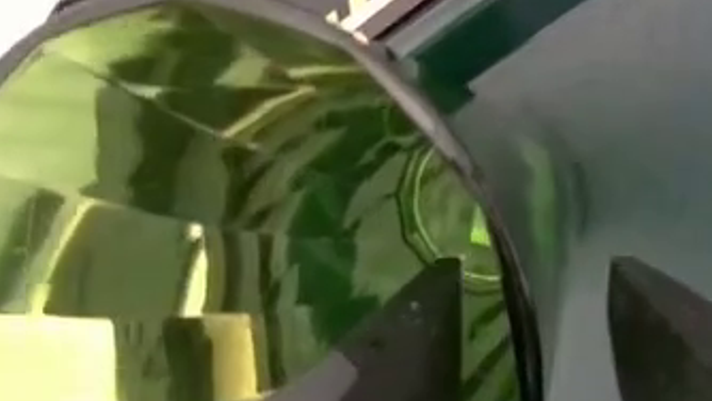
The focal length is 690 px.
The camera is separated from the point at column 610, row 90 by 8.8 in.
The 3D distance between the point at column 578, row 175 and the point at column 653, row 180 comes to 1.0 in.
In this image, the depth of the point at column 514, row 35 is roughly 9.3 in.
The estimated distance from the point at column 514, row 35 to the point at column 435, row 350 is 7.2 in.
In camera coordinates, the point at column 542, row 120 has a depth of 9.3 in.
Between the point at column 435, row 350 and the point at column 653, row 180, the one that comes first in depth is the point at column 435, row 350.
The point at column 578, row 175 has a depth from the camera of 9.2 in.
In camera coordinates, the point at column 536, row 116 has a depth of 9.3 in.
